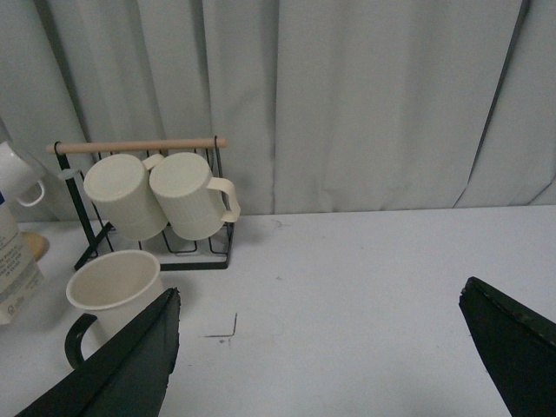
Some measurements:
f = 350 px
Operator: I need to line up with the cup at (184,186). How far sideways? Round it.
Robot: Roughly 12 centimetres left for the cup at (184,186).
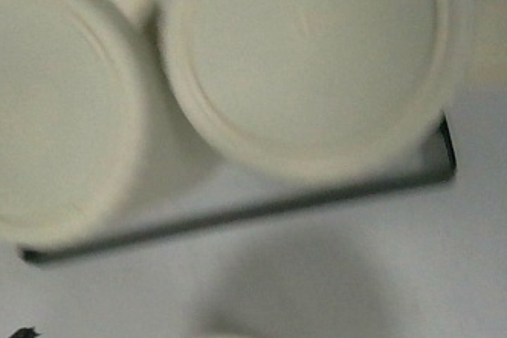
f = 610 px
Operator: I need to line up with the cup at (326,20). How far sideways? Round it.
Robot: Roughly 2 centimetres right for the cup at (326,20).
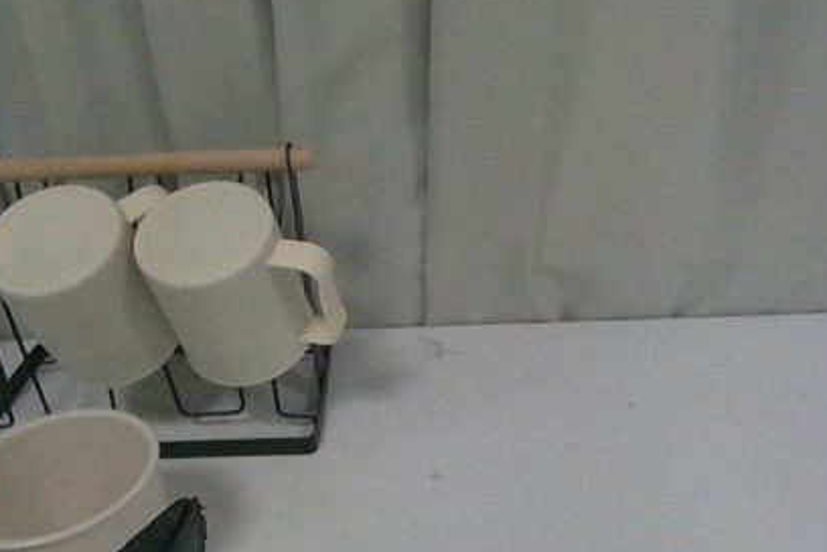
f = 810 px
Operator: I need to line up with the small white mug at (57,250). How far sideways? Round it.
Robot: Roughly 20 centimetres left for the small white mug at (57,250).
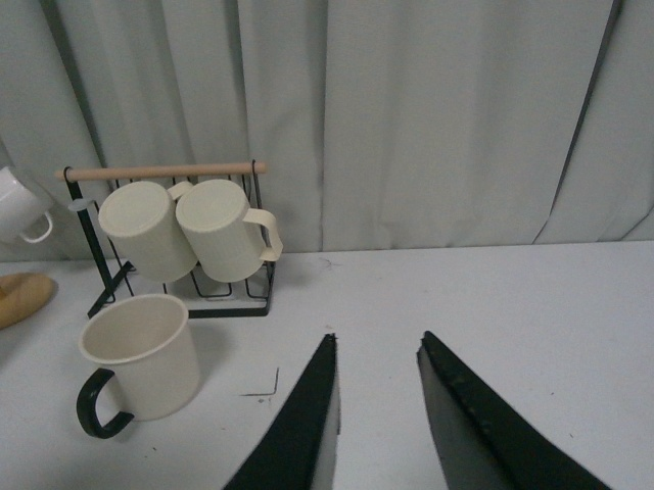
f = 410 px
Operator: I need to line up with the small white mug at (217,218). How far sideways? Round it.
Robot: Roughly 12 centimetres left for the small white mug at (217,218).
